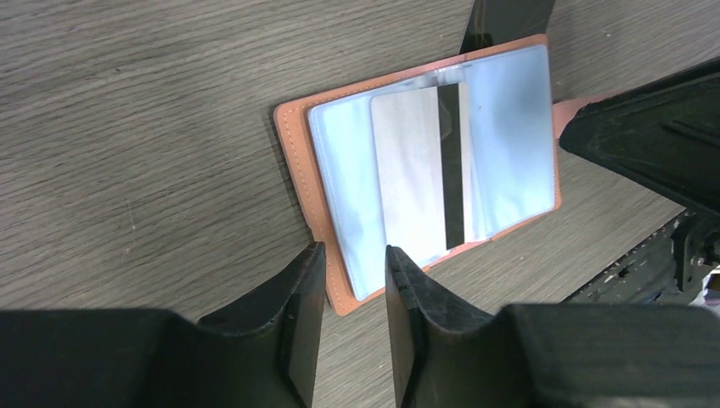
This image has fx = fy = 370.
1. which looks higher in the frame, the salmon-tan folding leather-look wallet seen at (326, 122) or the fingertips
the salmon-tan folding leather-look wallet seen at (326, 122)
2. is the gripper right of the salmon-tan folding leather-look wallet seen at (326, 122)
yes
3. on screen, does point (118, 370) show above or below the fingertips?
below
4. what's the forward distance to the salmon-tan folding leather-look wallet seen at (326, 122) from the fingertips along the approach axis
~4.3 centimeters
